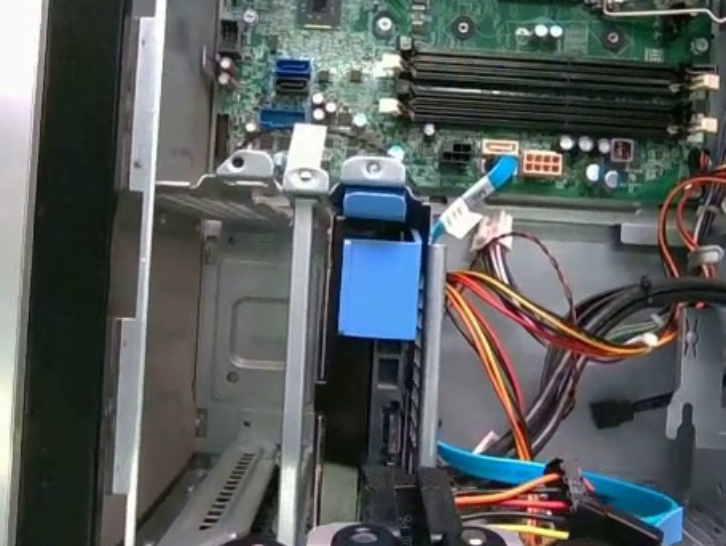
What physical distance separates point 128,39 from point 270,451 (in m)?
0.213

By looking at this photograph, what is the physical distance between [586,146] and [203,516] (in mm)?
232

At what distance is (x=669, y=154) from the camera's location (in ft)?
1.018

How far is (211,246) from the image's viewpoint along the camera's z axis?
32.4 cm

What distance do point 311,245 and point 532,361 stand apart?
0.609ft

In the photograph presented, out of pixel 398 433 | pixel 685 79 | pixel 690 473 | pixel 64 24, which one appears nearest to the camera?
pixel 64 24

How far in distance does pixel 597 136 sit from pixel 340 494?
221 millimetres

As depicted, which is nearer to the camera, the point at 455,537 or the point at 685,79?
the point at 455,537

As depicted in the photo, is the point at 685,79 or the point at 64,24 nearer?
the point at 64,24

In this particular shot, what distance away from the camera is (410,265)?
6.70 inches

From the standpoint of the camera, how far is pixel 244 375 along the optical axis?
32.5cm

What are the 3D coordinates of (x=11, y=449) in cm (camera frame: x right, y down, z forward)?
(-18.2, 9.1, 32.8)

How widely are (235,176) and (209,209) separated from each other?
9.4 cm

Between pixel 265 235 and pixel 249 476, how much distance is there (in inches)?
4.63

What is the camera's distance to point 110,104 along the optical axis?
0.153 metres

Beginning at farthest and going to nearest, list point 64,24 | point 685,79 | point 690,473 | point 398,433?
point 690,473
point 685,79
point 398,433
point 64,24

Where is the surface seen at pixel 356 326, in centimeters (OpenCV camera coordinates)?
(-0.2, 1.4, 16.9)

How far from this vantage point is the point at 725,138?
0.301m

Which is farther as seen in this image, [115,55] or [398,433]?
[398,433]

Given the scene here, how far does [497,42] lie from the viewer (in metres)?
0.309

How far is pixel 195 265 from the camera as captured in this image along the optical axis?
307 mm

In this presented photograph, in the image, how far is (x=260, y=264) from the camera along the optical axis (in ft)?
1.062

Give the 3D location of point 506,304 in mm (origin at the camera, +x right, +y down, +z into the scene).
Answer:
(58, 12, 255)
